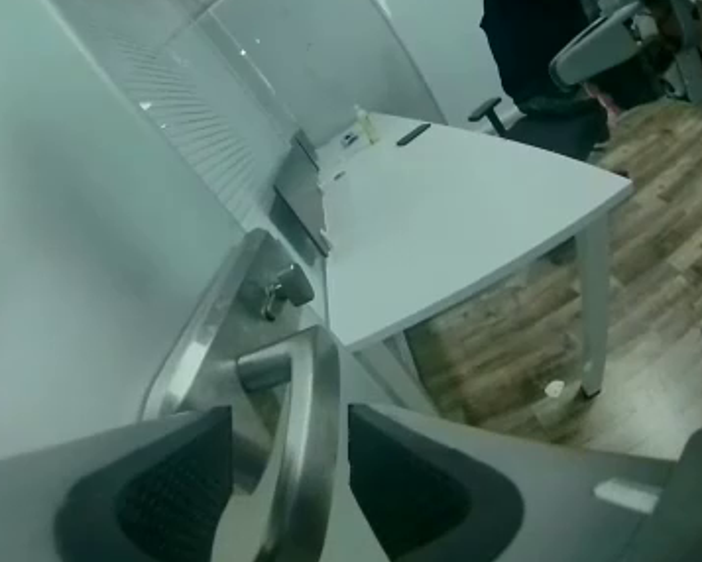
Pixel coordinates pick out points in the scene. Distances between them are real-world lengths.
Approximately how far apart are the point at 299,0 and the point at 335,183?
183.6 centimetres

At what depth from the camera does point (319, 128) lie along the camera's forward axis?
7.536ft

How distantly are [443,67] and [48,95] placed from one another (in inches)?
105.47

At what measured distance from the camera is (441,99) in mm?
2218

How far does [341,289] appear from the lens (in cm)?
62.9

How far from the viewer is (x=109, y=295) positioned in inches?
7.09

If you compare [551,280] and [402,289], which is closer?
[402,289]

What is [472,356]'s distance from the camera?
1118 millimetres

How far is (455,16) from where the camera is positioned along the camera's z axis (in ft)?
6.06

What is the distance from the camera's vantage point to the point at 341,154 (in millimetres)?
1645

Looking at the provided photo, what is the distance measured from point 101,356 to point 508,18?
5.691 ft

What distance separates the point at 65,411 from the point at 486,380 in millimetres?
1146

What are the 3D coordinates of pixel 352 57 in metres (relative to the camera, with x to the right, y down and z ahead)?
(0.081, -1.776, 2.007)

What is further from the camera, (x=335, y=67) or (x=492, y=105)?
(x=335, y=67)

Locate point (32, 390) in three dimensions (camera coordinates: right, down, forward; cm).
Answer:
(-17.2, 6.7, 10.1)

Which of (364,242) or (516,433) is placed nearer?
(364,242)

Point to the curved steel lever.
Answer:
(303, 449)

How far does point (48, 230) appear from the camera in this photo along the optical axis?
0.14 metres
